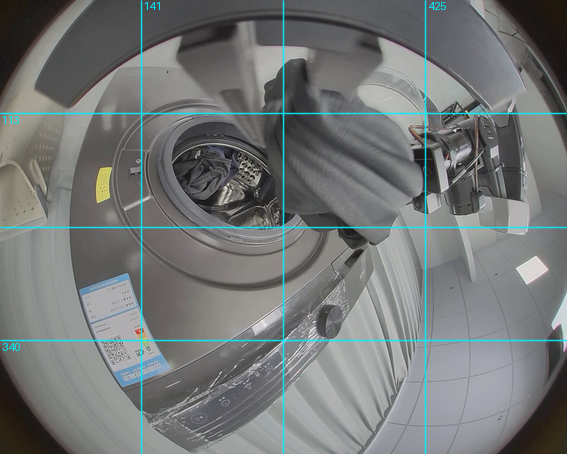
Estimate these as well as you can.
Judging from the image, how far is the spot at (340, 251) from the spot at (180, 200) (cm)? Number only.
33.6
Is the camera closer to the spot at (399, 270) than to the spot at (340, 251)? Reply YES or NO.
NO
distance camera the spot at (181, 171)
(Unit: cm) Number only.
33.1
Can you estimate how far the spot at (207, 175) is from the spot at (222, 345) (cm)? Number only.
38.7
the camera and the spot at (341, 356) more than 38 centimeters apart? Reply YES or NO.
YES
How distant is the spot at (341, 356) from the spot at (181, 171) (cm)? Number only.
120.8
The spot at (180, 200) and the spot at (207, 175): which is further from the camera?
spot at (207, 175)
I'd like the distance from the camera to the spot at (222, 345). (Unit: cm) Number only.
14.2
